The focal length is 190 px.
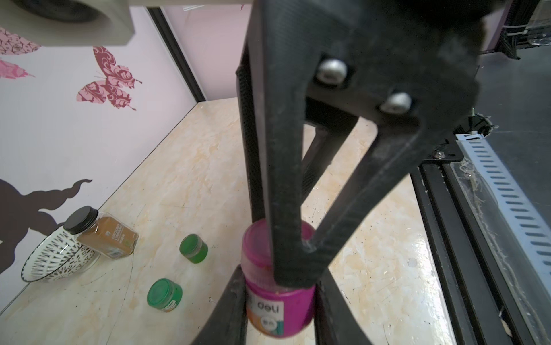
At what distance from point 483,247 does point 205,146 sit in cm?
59.2

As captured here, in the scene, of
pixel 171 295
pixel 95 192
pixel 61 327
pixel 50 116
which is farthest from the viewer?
pixel 95 192

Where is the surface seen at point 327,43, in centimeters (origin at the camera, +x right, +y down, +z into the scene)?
(1.0, -2.4, 4.0)

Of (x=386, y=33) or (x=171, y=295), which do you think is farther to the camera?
(x=171, y=295)

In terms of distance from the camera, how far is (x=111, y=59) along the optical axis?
1.825 feet

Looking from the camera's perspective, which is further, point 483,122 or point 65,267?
point 483,122

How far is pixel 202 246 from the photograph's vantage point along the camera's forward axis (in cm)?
32.0

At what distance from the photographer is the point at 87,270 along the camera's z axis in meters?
0.37

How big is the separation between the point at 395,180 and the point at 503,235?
32.4 centimetres

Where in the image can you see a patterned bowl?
(56, 260)

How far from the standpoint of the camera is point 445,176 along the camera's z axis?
1.082 feet

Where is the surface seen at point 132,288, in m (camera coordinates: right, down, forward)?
(-0.243, 0.193, 0.321)

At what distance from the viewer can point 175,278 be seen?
0.32m

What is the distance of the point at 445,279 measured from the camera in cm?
23.3

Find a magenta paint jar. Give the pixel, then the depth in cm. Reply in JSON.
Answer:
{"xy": [279, 307], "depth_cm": 7.5}

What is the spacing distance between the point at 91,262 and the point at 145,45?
2.056ft

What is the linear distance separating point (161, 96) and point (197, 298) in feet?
2.18

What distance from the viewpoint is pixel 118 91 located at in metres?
0.57

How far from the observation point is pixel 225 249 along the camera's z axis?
329 millimetres

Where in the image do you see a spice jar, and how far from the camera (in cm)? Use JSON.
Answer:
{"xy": [104, 235], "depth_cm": 32.8}
